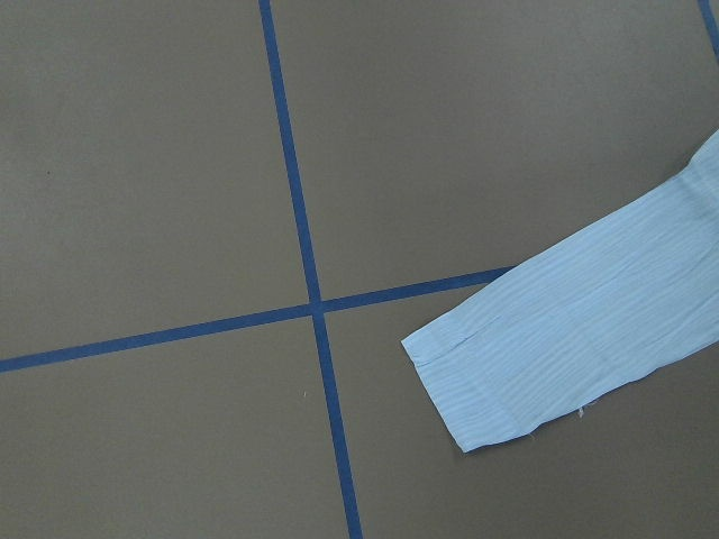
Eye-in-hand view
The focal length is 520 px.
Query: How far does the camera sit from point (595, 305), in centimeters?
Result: 42.8 cm
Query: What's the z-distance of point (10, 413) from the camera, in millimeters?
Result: 414 mm
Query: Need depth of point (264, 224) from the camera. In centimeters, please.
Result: 44.1 cm
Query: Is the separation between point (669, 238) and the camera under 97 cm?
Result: Yep
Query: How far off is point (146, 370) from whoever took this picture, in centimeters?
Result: 42.0 cm
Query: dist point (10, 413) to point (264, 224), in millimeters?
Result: 252 mm
